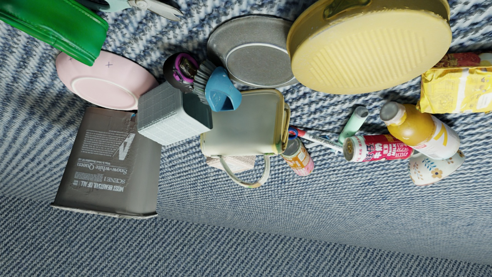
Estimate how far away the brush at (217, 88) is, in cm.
58.3
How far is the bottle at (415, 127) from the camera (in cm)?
64.0
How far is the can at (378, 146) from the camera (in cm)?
72.2
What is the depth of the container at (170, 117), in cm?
64.6
